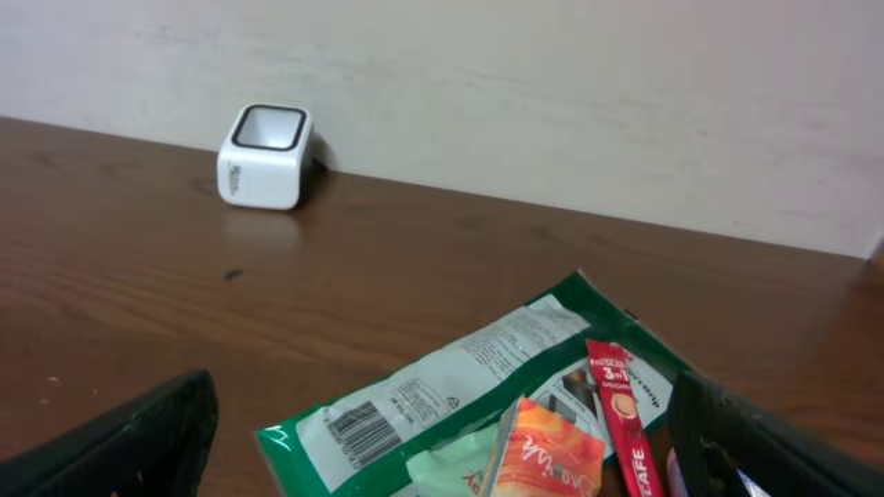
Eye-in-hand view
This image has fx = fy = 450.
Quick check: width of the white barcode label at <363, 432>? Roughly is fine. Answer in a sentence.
For the white barcode label at <363, 432>, the width is 3 centimeters.
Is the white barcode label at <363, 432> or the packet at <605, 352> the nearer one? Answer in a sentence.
Of the white barcode label at <363, 432> and the packet at <605, 352>, nearest the camera position is the white barcode label.
